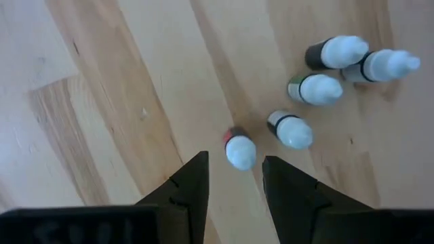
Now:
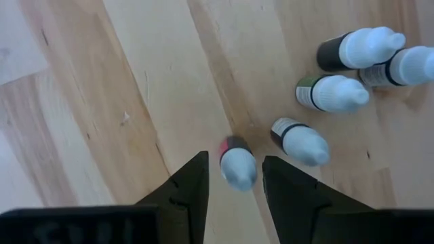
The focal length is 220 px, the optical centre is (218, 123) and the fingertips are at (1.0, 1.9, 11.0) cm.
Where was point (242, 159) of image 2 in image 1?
[243, 145]
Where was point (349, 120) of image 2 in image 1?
[334, 112]
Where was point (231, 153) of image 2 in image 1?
[234, 140]
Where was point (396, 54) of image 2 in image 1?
[367, 56]
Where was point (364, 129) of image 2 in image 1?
[347, 119]
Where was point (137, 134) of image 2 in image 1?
[153, 127]
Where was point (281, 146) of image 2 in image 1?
[276, 133]
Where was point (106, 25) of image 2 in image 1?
[126, 35]
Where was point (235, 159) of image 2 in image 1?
[238, 145]
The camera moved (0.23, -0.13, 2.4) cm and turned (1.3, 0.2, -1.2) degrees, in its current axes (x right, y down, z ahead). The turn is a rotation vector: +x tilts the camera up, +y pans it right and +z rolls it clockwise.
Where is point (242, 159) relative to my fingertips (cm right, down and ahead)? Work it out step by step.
In image 1: (243, 145)
Lens distortion: small
Without the rotation = (243, 145) rotated by (-1.3, -0.2, 1.2) degrees = (242, 151)
Parallax in y = 151 − 159 = -8 px, too small to triangulate
Depth ≈ 9.9 cm
Right of the camera = (x − centre x) × depth / focal length = (242 − 218) × 9.9 / 220 = 1.1 cm
Down from the camera = (y − centre y) × depth / focal length = (159 − 123) × 9.9 / 220 = 1.6 cm
From the fingertips = (right, down, depth) − fingertips = (1.1, 1.6, 9.9) − (1.0, 1.9, 11.0) = (0.1, -0.3, -1.1) cm
If I closed now, would that point be between the fingertips? yes
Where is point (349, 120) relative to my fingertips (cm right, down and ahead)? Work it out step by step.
In image 1: (334, 112)
Lens distortion: small
Without the rotation = (334, 112) rotated by (-1.3, -0.2, 1.2) degrees = (333, 119)
Parallax in x = 333 − 349 = -16 px
Pixels from centre = 333 − 218 = 115 px
Depth = (focal length × move right − pixels from centre × move ahead) / parallax = (220 × 0.23 − 115 × 2.4) / (-16) = (50.6 − 276) / (-16) = -225.4 / (-16) = 14.1 cm
Right of the camera = (x − centre x) × depth / focal length = (349 − 218) × 14.1 / 220 = 8.4 cm
Down from the camera = (y − centre y) × depth / focal length = (120 − 123) × 14.1 / 220 = -0.2 cm
From the fingertips = (right, down, depth) − fingertips = (8.4, -0.2, 14.1) − (1.0, 1.9, 11.0) = (7.4, -2.1, 3.1) cm
If I closed now, would that point be between the fingertips? no
